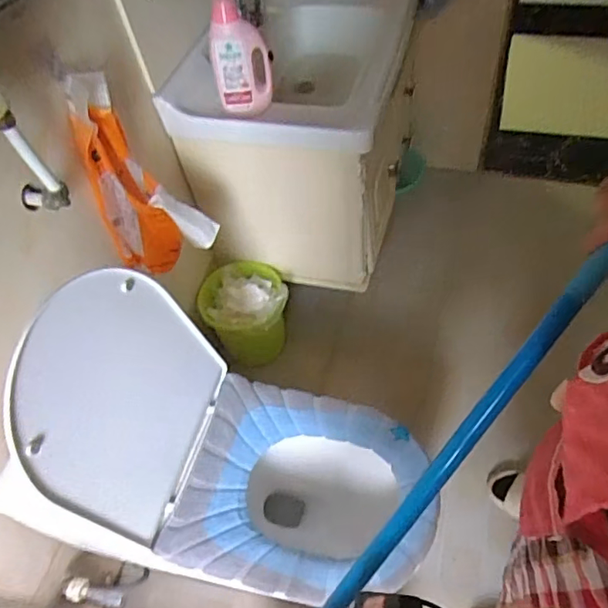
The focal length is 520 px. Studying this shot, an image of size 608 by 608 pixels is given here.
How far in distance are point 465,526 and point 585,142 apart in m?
1.765

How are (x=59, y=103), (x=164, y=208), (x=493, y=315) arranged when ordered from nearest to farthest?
1. (x=59, y=103)
2. (x=164, y=208)
3. (x=493, y=315)

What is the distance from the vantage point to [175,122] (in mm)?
1182

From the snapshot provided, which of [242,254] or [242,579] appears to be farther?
[242,254]

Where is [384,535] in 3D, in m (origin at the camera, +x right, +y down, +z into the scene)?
(0.093, 0.267, 0.577)

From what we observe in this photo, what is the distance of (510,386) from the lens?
1.748 feet

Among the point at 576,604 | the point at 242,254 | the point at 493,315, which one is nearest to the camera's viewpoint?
the point at 576,604

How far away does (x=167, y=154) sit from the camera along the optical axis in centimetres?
123.7

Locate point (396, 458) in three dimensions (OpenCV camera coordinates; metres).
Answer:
(0.178, 0.299, 0.972)

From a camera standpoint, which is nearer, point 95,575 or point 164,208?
point 164,208

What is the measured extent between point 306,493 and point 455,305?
110.3 cm

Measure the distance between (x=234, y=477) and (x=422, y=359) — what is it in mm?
1223

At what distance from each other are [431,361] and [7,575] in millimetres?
1559

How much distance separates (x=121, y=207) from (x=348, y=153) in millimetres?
504

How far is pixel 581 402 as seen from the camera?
317 millimetres

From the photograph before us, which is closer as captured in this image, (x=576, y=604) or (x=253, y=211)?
(x=576, y=604)

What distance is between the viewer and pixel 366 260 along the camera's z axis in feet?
4.935

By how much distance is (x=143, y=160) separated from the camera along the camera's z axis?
4.036ft

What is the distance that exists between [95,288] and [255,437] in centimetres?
44.9

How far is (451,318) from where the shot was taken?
6.620ft

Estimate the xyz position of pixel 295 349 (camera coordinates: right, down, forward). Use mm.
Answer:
(-27, 170, 1878)

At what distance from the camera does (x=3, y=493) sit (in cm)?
81.8

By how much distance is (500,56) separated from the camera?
2.115 m
